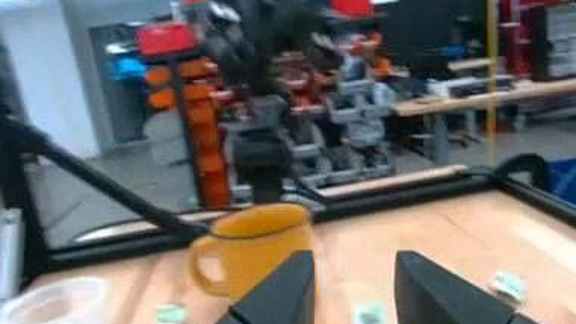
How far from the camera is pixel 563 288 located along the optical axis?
0.46 metres

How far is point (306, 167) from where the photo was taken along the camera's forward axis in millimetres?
2371

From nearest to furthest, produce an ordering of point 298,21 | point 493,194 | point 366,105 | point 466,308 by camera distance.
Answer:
point 466,308, point 298,21, point 493,194, point 366,105

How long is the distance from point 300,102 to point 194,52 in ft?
2.20

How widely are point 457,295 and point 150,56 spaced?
8.813 ft

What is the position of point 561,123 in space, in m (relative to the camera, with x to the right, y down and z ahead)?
(2.287, -0.321, 4.043)

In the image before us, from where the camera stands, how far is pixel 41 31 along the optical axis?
4991 millimetres

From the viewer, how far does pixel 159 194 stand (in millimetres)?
3384

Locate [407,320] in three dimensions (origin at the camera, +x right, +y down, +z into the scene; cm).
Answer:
(2.3, 3.0, 9.3)

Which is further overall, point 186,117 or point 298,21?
point 186,117

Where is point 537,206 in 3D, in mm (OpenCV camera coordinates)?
(344, 61, 662)

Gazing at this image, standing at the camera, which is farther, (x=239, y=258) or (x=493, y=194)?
(x=493, y=194)

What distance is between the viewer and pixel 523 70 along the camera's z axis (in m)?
2.57

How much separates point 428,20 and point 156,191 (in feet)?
7.92

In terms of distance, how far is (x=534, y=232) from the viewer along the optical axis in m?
0.59

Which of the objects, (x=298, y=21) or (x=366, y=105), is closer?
(x=298, y=21)

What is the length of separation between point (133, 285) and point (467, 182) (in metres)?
0.52

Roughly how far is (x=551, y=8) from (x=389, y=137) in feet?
3.09

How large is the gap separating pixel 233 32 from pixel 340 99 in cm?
169.2

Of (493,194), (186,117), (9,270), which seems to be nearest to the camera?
(9,270)

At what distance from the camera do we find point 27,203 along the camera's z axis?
0.71 meters

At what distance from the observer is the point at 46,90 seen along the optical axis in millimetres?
5068

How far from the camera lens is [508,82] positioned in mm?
2384
